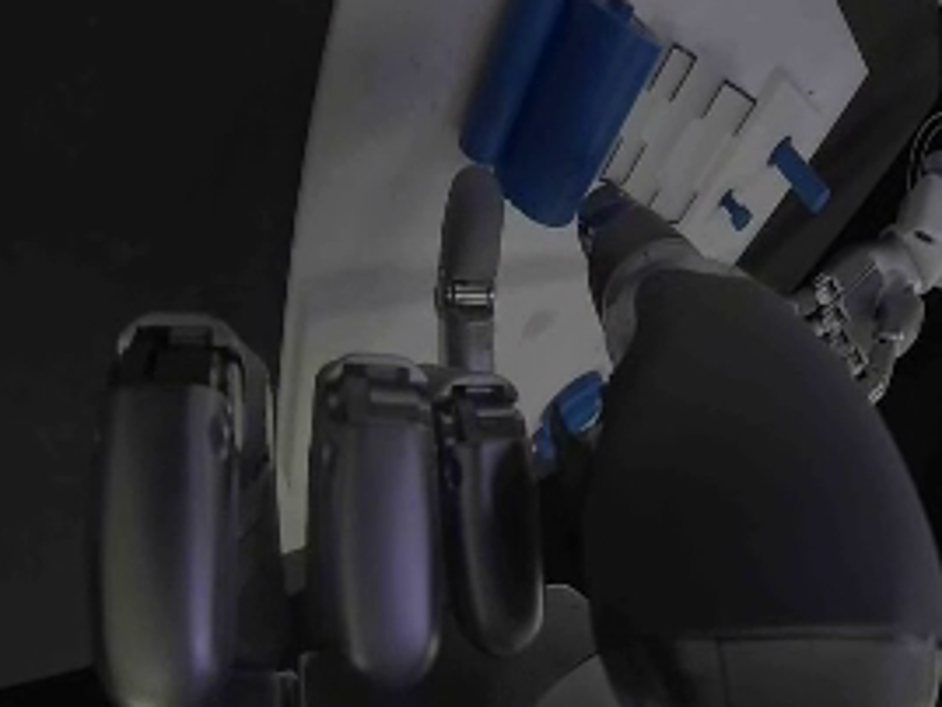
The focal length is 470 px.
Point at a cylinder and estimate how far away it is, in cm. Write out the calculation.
Position in the image: (551, 99)
Edges: (485, 63), (619, 132)
Span in the image = √((619 − 485)² + (132 − 63)²) = 151 px
Real span ≈ 4.1 cm
Distance from the camera = focal length × real span / span in the image = 470 × 4.1 / 151 = 12.8 cm
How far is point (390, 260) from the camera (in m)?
0.159
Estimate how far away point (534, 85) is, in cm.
12.7
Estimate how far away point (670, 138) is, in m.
0.200
